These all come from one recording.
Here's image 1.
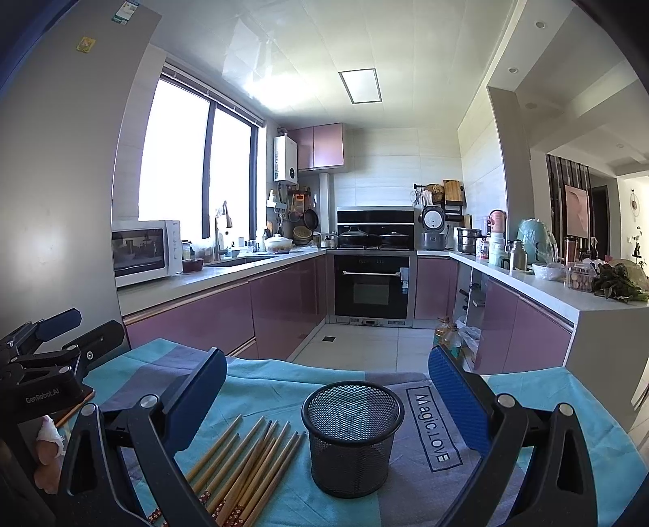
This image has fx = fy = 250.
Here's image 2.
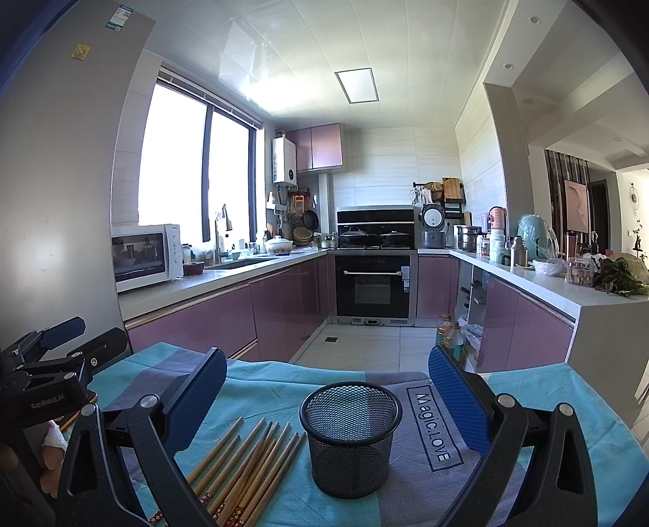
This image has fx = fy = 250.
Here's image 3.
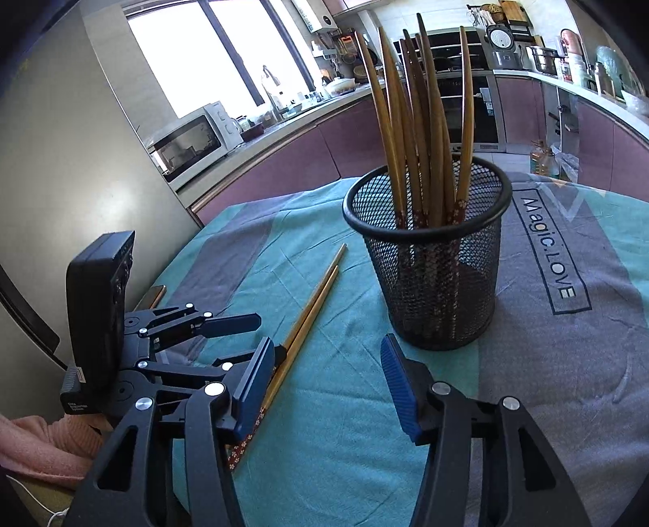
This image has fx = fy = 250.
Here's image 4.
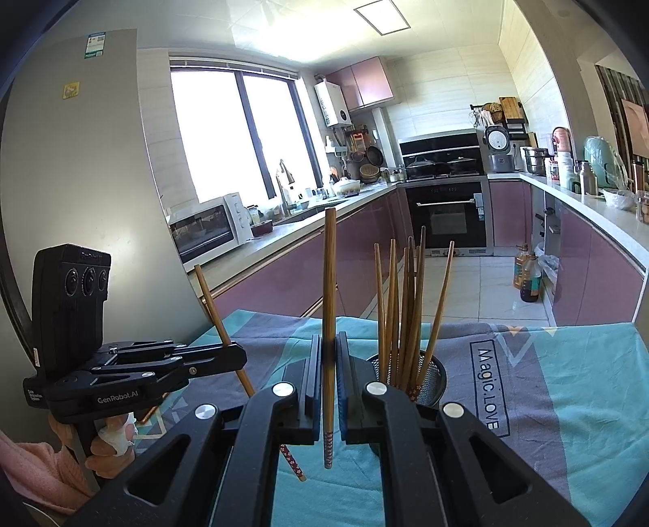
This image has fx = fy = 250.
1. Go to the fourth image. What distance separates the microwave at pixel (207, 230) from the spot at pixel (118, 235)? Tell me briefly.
Roughly 0.50 m.
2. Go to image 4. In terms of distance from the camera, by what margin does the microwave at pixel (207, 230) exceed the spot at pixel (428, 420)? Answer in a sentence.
The microwave at pixel (207, 230) sits 0.85 m further back.
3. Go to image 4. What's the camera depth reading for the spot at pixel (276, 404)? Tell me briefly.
0.07 m, roughly.
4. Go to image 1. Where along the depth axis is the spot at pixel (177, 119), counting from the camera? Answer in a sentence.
It's about 1.27 m away.
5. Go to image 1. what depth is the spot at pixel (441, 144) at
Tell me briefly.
2.42 m from the camera.
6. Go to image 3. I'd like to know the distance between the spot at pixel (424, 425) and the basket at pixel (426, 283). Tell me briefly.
Just about 0.06 m.
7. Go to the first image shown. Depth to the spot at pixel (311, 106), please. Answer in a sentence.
I'd say 2.05 m.
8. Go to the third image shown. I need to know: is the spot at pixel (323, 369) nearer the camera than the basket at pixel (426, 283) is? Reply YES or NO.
NO
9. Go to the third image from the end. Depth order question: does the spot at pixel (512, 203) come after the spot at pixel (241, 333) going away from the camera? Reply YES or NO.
YES
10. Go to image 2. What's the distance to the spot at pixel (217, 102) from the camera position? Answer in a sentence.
I'd say 1.55 m.
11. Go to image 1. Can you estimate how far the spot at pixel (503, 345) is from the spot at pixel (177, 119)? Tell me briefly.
Somewhere around 2.39 m.
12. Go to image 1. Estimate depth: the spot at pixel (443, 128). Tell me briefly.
About 2.35 m.
